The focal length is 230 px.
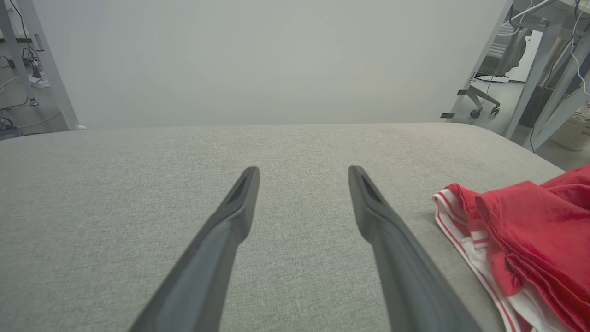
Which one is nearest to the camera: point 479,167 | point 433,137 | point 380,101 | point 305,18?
point 479,167

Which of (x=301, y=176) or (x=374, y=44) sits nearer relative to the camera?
(x=301, y=176)

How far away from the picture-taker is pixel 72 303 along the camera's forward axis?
14.9 centimetres

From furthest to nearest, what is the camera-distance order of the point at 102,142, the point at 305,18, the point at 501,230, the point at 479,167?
the point at 305,18
the point at 479,167
the point at 102,142
the point at 501,230

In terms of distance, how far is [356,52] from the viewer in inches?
24.37

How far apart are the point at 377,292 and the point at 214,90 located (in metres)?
0.569

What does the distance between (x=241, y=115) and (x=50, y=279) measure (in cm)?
53.5

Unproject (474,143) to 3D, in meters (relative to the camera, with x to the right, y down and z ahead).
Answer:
(0.379, -0.030, 0.461)

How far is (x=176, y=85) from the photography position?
55.8 centimetres

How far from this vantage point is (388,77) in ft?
2.261

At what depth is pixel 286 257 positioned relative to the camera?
19.7 centimetres

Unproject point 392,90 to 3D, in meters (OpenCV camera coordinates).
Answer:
(0.318, -0.218, 0.721)

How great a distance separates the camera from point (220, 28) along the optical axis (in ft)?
1.671

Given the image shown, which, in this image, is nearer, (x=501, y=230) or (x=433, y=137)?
(x=501, y=230)

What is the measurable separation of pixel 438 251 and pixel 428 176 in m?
0.132

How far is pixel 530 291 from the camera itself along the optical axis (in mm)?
182

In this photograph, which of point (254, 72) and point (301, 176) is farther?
point (254, 72)

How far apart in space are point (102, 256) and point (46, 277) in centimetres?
3.9

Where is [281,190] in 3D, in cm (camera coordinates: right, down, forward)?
(-1.4, 3.8, 26.4)

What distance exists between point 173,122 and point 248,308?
576mm

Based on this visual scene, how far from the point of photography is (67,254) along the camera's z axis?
175mm

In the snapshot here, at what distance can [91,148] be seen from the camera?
0.296 m

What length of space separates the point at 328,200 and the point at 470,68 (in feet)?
2.689
